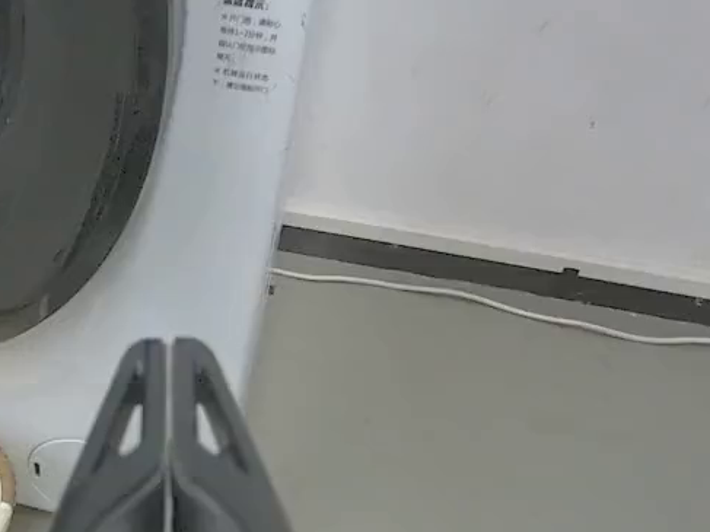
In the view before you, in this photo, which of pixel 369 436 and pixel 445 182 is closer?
pixel 369 436

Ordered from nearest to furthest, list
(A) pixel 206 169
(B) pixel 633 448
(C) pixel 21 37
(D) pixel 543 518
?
(C) pixel 21 37 → (A) pixel 206 169 → (D) pixel 543 518 → (B) pixel 633 448

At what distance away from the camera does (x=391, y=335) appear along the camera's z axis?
0.949m

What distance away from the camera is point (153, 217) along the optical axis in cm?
41.1

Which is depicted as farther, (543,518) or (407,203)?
(407,203)

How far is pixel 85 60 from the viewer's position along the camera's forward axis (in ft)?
1.054

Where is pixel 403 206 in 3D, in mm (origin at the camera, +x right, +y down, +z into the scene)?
(56, -79, 996)

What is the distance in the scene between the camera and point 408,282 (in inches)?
40.85

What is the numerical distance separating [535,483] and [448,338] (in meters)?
0.223

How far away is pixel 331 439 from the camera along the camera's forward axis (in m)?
0.785

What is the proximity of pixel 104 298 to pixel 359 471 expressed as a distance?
40.2 centimetres

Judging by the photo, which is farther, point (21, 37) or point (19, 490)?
point (19, 490)

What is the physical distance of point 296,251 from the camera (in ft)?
3.380

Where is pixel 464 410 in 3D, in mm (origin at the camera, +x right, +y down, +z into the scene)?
(118, 163, 866)

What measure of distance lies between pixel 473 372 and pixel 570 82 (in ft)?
1.140

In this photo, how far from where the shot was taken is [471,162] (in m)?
0.965

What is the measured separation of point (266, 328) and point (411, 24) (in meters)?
0.391

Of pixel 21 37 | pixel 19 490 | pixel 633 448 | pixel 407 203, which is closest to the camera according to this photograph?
pixel 21 37

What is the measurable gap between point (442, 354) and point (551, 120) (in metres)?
0.301

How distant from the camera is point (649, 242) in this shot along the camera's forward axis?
1.026 metres

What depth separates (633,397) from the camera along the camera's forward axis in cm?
94.7

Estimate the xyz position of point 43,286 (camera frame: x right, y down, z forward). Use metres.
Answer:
(-0.178, 0.010, 0.387)

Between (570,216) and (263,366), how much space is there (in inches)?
17.07
